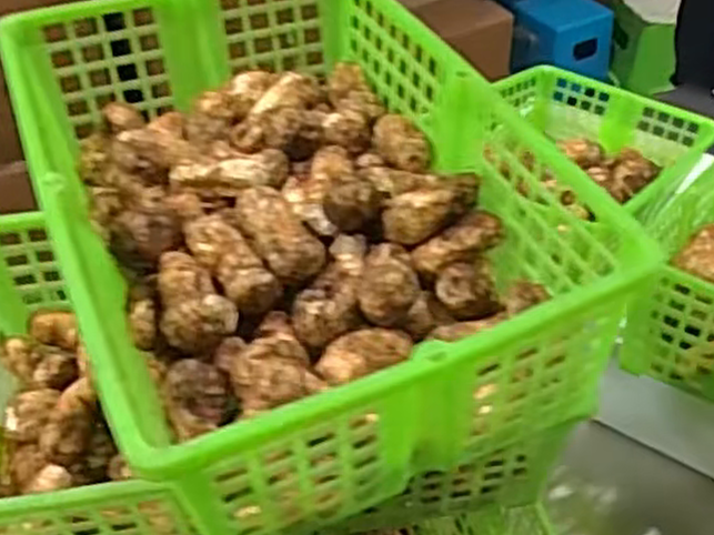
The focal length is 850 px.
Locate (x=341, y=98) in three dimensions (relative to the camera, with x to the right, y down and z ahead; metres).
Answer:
(-0.008, -0.103, 0.531)

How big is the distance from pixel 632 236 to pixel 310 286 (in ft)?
0.513

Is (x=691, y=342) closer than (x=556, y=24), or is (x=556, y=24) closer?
(x=691, y=342)

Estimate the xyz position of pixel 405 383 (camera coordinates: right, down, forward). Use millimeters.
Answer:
(17, 41, 295)

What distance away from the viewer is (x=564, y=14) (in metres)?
2.366

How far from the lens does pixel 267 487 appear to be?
315 millimetres

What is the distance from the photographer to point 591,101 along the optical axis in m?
0.932

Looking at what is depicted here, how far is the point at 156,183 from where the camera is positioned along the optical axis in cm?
46.7

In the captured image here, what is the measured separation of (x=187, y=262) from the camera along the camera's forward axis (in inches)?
15.97

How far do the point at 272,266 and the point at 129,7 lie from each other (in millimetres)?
212

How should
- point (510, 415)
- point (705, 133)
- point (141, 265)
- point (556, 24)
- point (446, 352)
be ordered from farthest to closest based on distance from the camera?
1. point (556, 24)
2. point (705, 133)
3. point (141, 265)
4. point (510, 415)
5. point (446, 352)

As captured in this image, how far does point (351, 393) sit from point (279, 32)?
0.344m

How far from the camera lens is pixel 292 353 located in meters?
0.370

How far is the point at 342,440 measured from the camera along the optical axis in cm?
31.4

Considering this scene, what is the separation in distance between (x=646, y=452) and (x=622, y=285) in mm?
509

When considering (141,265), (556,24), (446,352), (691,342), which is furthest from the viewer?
(556,24)

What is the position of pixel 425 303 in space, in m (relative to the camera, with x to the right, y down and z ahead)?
(0.034, 0.018, 0.415)

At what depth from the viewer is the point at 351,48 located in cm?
57.1

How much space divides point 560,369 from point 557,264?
62 millimetres

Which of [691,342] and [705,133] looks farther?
[705,133]

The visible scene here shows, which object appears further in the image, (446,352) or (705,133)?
(705,133)

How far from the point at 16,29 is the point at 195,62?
103 millimetres

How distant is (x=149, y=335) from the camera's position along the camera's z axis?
0.391 metres
